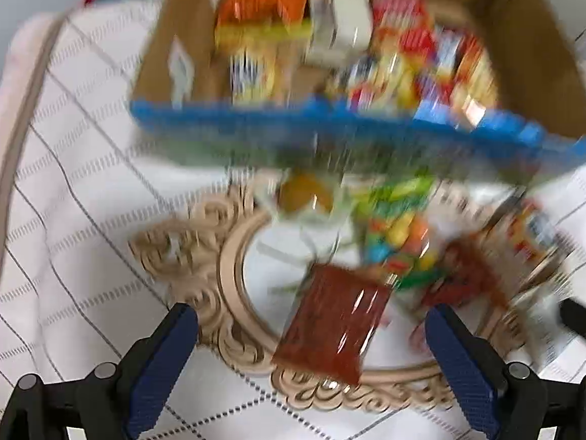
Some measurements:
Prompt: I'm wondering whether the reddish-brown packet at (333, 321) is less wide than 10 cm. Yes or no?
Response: yes

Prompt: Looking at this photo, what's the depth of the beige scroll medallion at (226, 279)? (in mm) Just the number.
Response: 226

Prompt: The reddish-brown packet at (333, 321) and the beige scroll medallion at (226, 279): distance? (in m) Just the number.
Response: 0.085

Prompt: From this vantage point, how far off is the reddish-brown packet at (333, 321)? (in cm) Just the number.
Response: 22.1

